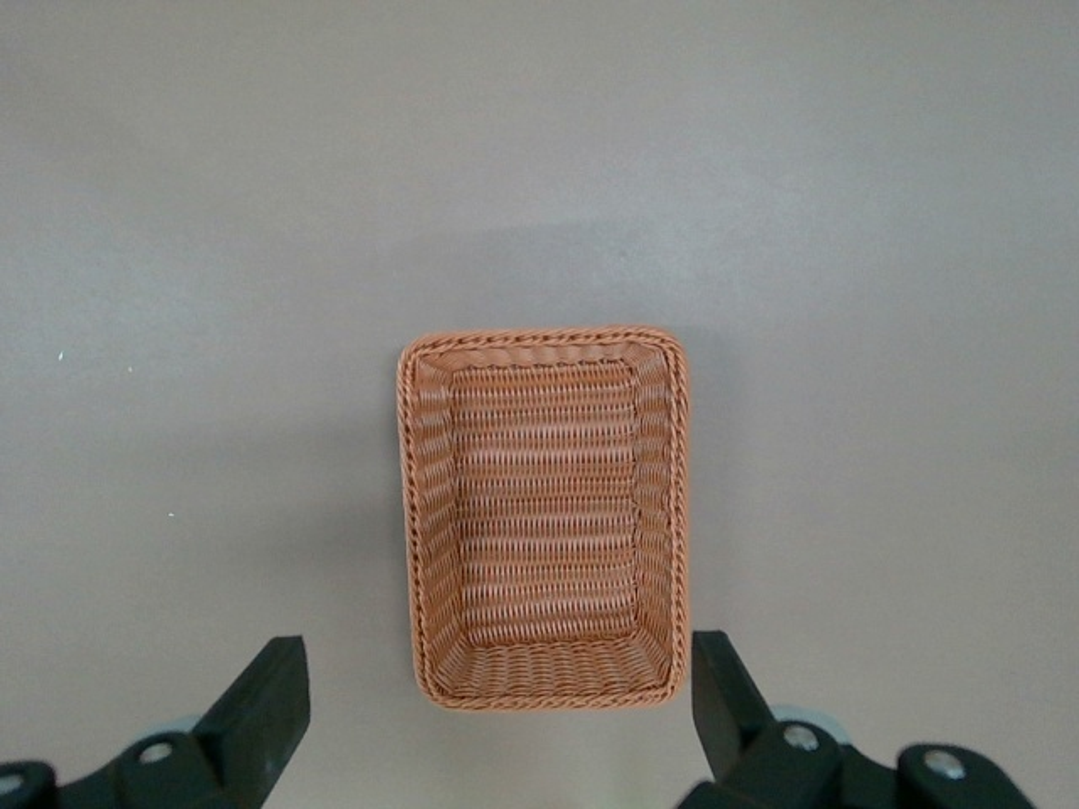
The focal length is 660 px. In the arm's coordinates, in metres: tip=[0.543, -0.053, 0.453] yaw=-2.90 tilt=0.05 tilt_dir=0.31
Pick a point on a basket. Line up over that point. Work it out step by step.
Basket: pixel (545, 437)
Spot straight below the gripper: (550, 414)
Offset right in the image ~ -0.005 m
Offset up in the image ~ -0.021 m
Image right, in the arm's axes = (cos(yaw), sin(yaw)) = (cos(-2.90), sin(-2.90)) = (-0.971, -0.239)
Image up, in the arm's axes = (-sin(yaw), cos(yaw)) = (0.239, -0.971)
Move = offset right * image right + offset up * image up = -0.005 * (-0.971, -0.239) + (-0.021) * (0.239, -0.971) = (0.000, 0.022) m
Target = tip + move = (0.543, -0.053) + (0.000, 0.022) = (0.543, -0.031) m
Length of the move = sqrt(0.000**2 + 0.022**2) = 0.022 m
Lined up already (within 0.02 m)? 0.022 >= 0.02, so no
